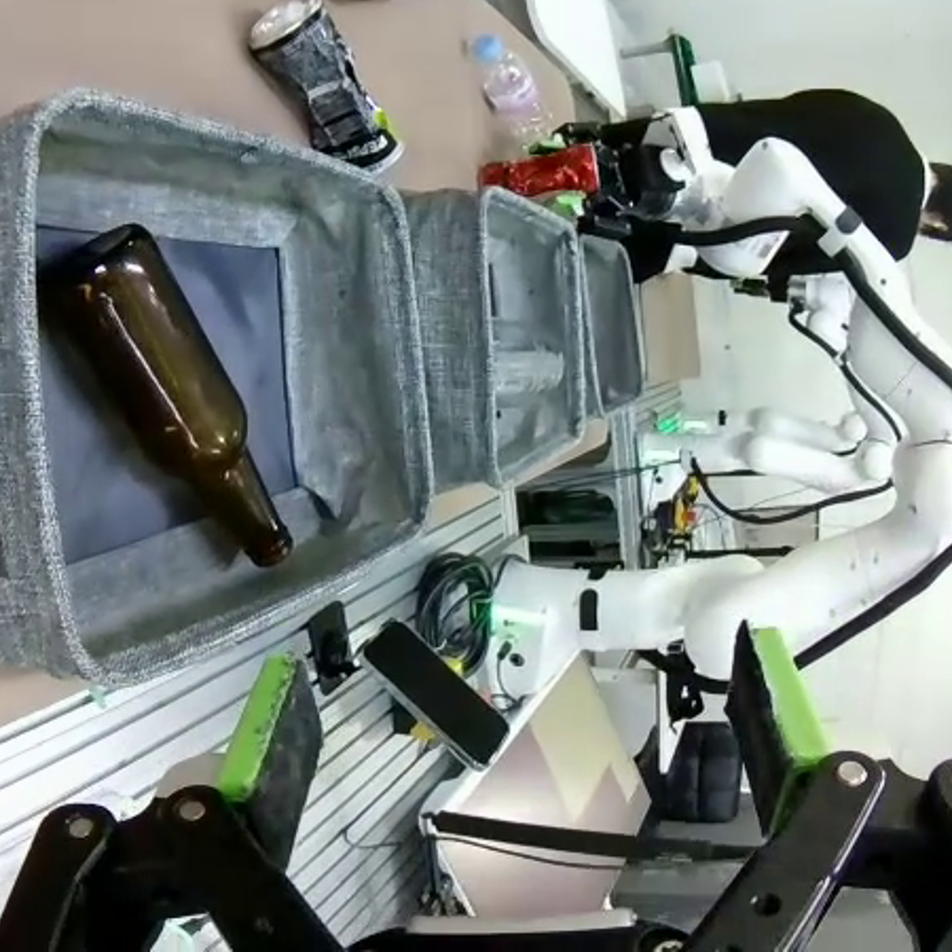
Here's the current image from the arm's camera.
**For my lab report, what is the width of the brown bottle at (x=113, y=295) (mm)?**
roughly 51 millimetres

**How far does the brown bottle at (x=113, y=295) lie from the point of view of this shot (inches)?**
roughly 12.3 inches

